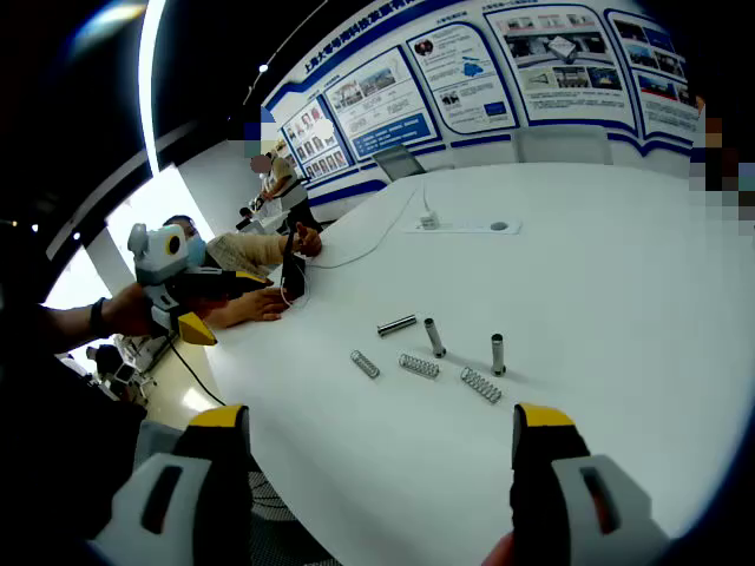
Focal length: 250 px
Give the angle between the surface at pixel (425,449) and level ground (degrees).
Roughly 0°.

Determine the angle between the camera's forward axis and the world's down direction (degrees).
Roughly 60°.

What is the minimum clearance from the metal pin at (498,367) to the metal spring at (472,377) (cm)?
Roughly 1.1 cm.

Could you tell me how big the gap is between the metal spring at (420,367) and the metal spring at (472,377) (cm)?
Roughly 2.7 cm.

